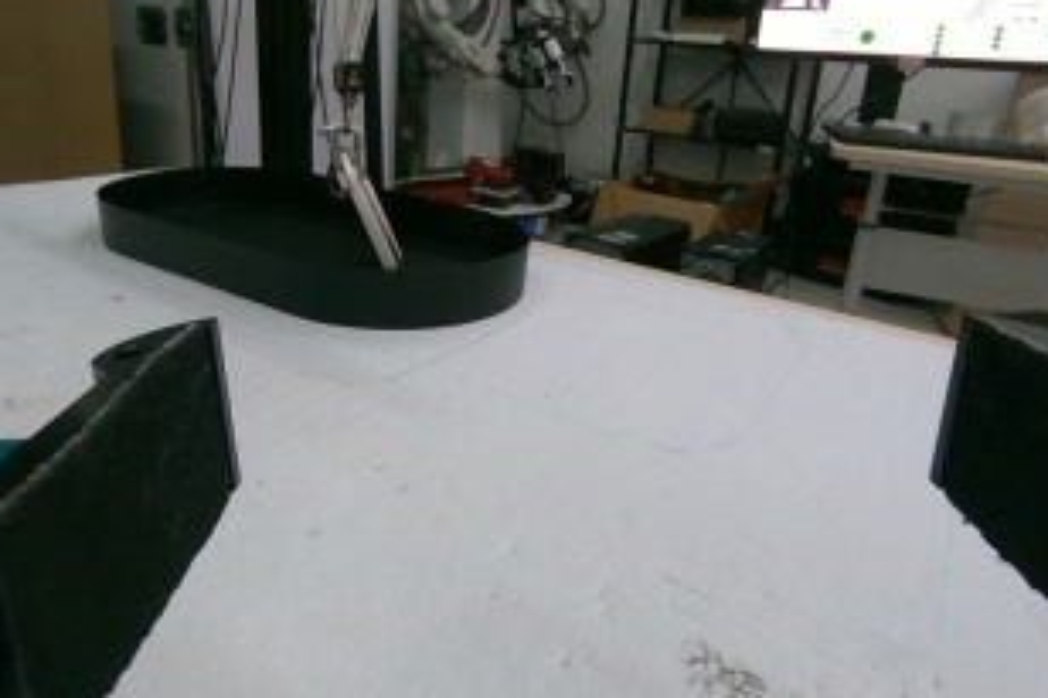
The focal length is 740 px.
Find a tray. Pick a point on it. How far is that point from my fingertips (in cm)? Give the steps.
Where the fingertips would meet: pixel (561, 359), depth: about 11.2 cm
Tray: pixel (304, 270), depth: about 35.2 cm
Forward = object depth - fingertip depth = 35.2 - 11.2 = 24.0 cm
Right of the fingertips: about -10.3 cm
Down from the fingertips: about -2.8 cm
Total distance = sqrt(forward^2 + right^2 + down^2) = sqrt(24.0^2 + (-10.3)^2 + (-2.8)^2) = 26.3 cm
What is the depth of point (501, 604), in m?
0.19
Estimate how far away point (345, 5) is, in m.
0.39
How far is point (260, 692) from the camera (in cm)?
15.8
